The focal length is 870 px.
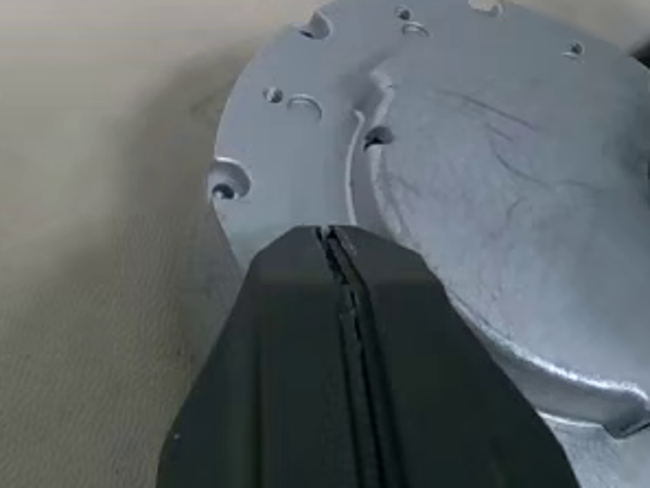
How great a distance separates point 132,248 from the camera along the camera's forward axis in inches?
5.24

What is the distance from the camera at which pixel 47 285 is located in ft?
0.408

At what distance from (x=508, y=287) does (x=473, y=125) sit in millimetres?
26

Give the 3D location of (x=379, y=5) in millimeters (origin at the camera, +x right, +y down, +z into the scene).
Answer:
(9, -38, 137)

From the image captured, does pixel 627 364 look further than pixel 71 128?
No

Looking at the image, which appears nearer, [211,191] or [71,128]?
[211,191]

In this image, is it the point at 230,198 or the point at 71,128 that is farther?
the point at 71,128

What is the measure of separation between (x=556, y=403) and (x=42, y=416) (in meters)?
0.066

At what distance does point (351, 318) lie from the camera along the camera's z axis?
7.2 cm

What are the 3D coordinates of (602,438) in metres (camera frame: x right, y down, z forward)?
(0.033, 0.023, 0.106)

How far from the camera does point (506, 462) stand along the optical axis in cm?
6.4

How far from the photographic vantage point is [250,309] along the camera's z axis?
0.074 m

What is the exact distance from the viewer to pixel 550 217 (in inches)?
4.59

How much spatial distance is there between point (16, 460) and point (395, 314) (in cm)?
6.3

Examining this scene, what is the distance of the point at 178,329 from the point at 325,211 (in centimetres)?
3.5

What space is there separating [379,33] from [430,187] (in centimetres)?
3.1

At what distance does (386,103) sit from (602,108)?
3.5 centimetres

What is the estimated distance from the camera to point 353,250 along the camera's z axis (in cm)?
8.7

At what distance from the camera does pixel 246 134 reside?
0.373 ft

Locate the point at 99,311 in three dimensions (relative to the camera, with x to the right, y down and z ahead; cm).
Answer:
(-3.3, 1.0, 12.5)

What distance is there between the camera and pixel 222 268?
0.110 meters
